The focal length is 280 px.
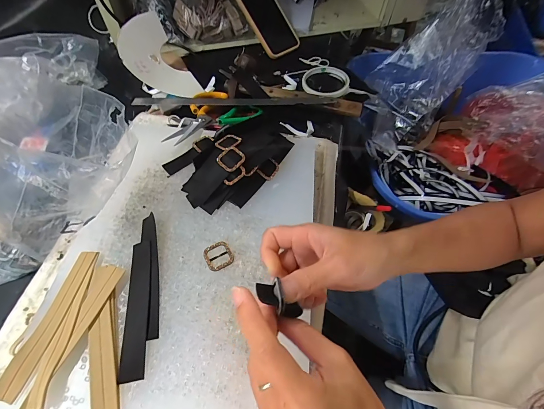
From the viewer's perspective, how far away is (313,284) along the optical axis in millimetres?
216

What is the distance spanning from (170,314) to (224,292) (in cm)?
5.4

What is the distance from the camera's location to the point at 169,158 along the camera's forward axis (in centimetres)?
37.3

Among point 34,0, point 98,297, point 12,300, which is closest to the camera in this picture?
point 98,297

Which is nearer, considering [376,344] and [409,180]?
[376,344]

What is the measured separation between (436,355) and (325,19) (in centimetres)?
66.9

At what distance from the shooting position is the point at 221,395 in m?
0.238

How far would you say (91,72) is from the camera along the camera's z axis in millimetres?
482

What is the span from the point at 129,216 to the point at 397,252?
0.937 ft

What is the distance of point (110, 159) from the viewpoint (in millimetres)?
301

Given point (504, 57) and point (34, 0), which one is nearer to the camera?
point (34, 0)

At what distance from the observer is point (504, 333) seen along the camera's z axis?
0.866 ft

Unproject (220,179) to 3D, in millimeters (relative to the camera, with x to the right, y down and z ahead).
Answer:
(-61, -29, 332)

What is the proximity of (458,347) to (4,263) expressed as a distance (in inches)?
21.21

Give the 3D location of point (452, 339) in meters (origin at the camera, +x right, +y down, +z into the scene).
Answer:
(0.223, 0.167, 0.352)

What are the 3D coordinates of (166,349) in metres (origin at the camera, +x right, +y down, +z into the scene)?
(-0.095, 0.131, 0.256)

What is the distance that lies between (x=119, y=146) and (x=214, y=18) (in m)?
0.380

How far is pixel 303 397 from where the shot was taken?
152 mm

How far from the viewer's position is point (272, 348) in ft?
0.524

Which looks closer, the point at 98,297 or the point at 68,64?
the point at 98,297

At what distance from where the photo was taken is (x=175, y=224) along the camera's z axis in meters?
0.324

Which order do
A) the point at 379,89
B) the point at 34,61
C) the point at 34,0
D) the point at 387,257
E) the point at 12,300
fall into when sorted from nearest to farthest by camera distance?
the point at 387,257
the point at 12,300
the point at 34,61
the point at 34,0
the point at 379,89

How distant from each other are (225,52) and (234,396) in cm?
60.2
